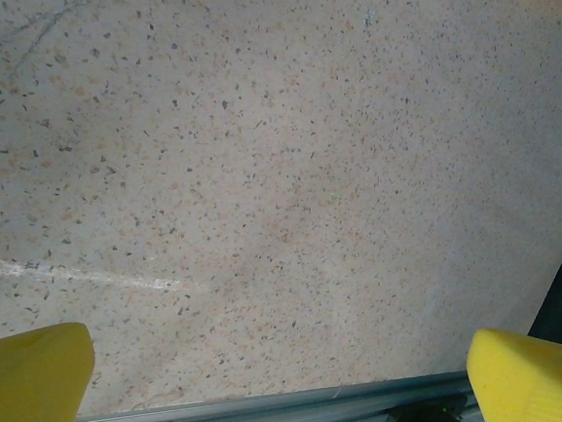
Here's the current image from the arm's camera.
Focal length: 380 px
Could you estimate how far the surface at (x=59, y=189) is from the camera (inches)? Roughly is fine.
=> roughly 7in
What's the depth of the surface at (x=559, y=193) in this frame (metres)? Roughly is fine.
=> roughly 0.56m
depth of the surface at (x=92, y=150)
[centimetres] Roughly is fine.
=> roughly 17cm
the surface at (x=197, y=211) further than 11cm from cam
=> yes
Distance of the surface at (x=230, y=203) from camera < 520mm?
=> yes
